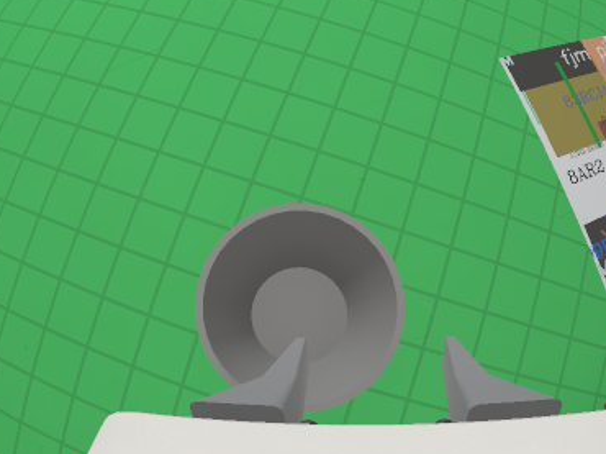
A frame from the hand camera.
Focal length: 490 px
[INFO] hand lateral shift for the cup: left: 4 cm
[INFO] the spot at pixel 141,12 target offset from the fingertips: left: 16 cm, up: 12 cm and forward: 18 cm
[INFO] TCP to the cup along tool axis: 8 cm
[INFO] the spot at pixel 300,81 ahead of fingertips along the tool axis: 16 cm
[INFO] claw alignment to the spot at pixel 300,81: left: 4 cm and up: 7 cm
